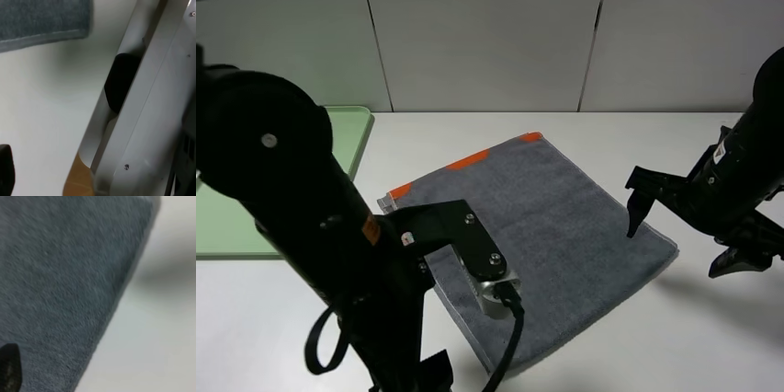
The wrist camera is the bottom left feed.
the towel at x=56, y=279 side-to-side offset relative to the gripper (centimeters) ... left by 4.2
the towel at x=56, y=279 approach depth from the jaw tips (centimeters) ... 8.5
